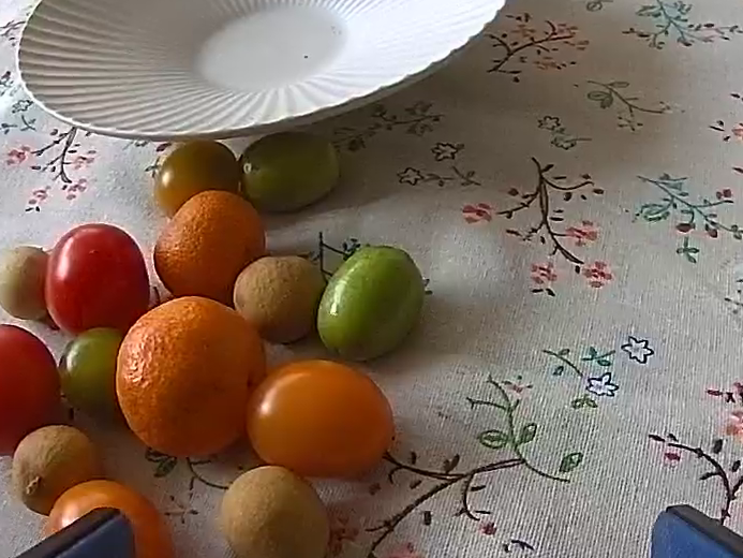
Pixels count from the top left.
**Question:** Would a block dropped immediately to the image-right of the orange-yellow tomato at pixel (x=318, y=414) crowd the space between the orange-yellow tomato at pixel (x=318, y=414) and the orange tomato at pixel (x=151, y=520)?
**Answer:** No

**Question:** Does the orange-yellow tomato at pixel (x=318, y=414) sit sideways between the orange tomato at pixel (x=151, y=520) and the image's right edge?
**Answer:** Yes

